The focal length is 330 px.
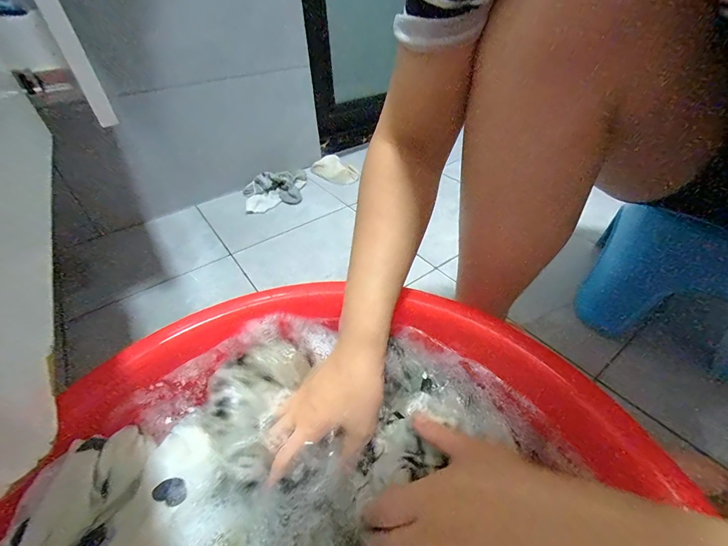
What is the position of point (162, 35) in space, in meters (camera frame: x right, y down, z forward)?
(-0.358, -0.421, 0.591)

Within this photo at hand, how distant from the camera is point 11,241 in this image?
56.7 cm

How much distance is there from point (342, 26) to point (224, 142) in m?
0.471

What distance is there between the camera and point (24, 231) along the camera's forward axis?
572 millimetres

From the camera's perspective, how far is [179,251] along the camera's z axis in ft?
2.271

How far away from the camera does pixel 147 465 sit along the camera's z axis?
26.8 cm

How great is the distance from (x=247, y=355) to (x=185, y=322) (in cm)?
7.4

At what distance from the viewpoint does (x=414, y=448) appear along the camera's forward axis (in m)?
0.292

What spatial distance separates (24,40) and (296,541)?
0.568 metres

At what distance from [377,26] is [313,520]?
123.0cm

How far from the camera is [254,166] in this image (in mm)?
997

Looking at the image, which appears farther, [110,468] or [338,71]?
[338,71]

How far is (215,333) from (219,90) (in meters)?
0.687

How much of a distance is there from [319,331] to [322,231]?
42.5 cm

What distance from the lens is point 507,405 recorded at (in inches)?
11.79

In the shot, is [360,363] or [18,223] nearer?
[360,363]

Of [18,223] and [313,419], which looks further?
[18,223]

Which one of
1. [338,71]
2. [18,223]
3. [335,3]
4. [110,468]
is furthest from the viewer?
[338,71]

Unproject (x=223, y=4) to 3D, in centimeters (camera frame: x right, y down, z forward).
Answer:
(-31.4, -60.2, 74.5)

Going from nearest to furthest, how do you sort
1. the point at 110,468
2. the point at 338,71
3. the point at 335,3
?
the point at 110,468 → the point at 335,3 → the point at 338,71

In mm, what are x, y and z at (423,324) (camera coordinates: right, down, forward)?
(63, 55, 355)

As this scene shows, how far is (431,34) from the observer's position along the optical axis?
0.741 feet

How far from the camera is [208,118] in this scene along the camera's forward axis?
793 mm
